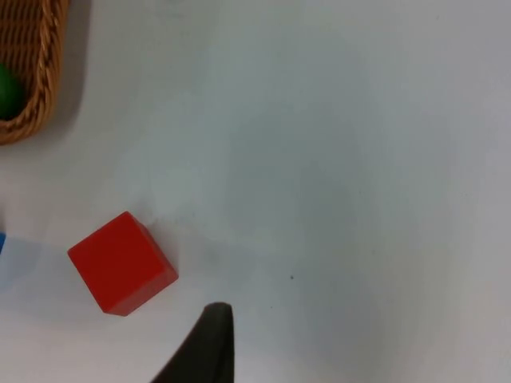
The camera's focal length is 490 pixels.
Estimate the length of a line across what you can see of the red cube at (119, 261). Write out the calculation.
True size ≈ 6.3 cm
Edge pixels: (96, 229), (147, 300)
Apparent size = √((147 − 96)² + (300 − 229)²) = 87 px
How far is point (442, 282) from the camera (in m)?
0.362
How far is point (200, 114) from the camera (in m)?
0.407
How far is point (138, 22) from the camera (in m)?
0.434
